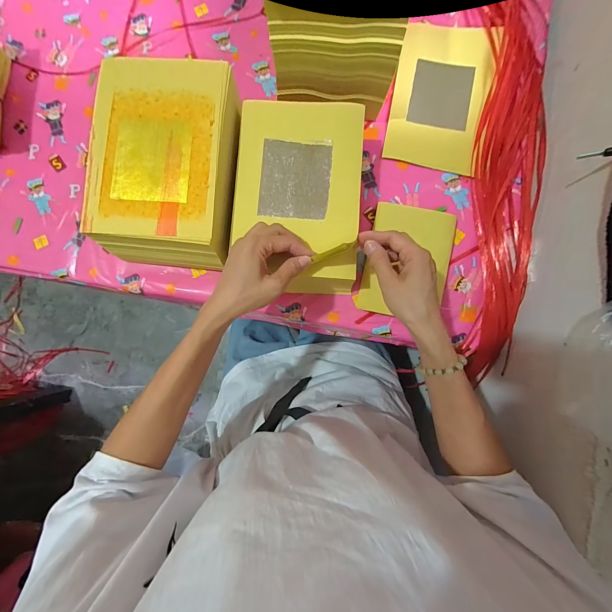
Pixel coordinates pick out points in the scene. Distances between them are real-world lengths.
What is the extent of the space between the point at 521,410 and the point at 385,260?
0.281 m

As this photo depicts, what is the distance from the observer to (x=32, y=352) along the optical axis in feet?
3.824

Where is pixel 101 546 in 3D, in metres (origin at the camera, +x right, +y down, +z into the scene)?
(-0.165, 0.194, 0.234)

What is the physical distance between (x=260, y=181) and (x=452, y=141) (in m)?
0.304

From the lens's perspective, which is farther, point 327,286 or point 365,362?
point 365,362

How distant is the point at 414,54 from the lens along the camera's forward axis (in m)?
0.450

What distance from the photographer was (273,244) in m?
0.314

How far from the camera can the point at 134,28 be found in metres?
0.464

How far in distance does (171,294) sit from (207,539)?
32.2 cm

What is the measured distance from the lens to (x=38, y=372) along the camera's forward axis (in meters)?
1.163

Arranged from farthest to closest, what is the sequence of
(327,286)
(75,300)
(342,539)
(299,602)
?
(75,300) → (327,286) → (342,539) → (299,602)

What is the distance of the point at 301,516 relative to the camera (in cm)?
21.5

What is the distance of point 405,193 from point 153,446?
1.544 feet

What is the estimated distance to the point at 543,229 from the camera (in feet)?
1.349

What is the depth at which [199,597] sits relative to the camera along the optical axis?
6.83 inches

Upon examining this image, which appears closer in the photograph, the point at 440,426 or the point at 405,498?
the point at 405,498

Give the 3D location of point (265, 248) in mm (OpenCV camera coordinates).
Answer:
(-44, -62, 309)

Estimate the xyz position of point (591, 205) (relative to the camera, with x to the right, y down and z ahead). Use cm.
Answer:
(33.8, -11.9, 34.3)

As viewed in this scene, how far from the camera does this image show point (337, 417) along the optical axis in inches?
15.34

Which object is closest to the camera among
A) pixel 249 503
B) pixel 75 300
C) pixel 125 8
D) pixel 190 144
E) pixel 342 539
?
pixel 342 539

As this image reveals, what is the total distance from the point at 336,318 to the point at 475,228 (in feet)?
0.800

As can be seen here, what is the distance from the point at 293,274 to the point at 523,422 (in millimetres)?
358

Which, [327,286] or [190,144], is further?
[327,286]
